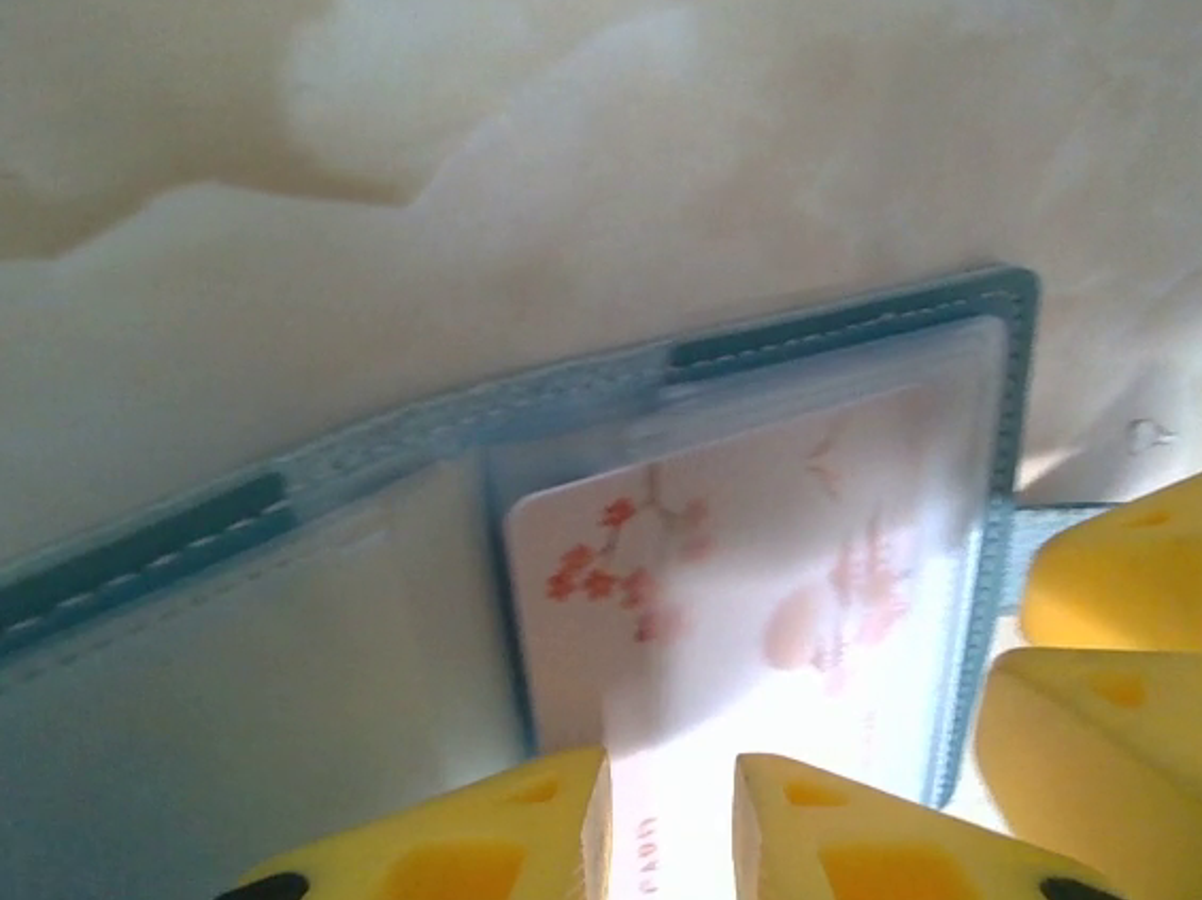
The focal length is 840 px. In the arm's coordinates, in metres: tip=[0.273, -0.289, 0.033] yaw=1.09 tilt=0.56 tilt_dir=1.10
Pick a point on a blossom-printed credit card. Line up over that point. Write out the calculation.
Blossom-printed credit card: at (739, 594)
Going straight down, the gripper lands at: (632, 741)
Offset right in the image ≈ 0.015 m
Offset up in the image ≈ 0.016 m
Image right, in the arm's axes = (cos(yaw), sin(yaw)) = (cos(1.09), sin(1.09)) = (0.462, 0.887)
Image up, in the arm's axes = (-sin(yaw), cos(yaw)) = (-0.887, 0.462)
Move = offset right · image right + offset up · image up = 0.015 · (0.462, 0.887) + 0.016 · (-0.887, 0.462) = (-0.007, 0.021) m
Target = tip + move = (0.273, -0.289) + (-0.007, 0.021) = (0.266, -0.268) m
Length of the move = √((-0.007)² + 0.021²) = 0.022 m
Lined up to begin with (within 0.02 m)? 0.022 ≥ 0.02, so no
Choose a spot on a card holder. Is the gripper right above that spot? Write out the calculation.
Card holder: at (271, 660)
Going straight down, the gripper lands at: (632, 741)
Offset right in the image ≈ -0.036 m
Offset up in the image ≈ 0.021 m
Image right, in the arm's axes = (cos(yaw), sin(yaw)) = (cos(1.09), sin(1.09)) = (0.462, 0.887)
Image up, in the arm's axes = (-sin(yaw), cos(yaw)) = (-0.887, 0.462)
Move = offset right · image right + offset up · image up = -0.036 · (0.462, 0.887) + 0.021 · (-0.887, 0.462) = (-0.035, -0.022) m
Target = tip + move = (0.273, -0.289) + (-0.035, -0.022) = (0.238, -0.311) m
Length of the move = √((-0.035)² + (-0.022)²) = 0.041 m
Lined up (within 0.02 m)? 0.041 ≥ 0.02, so no
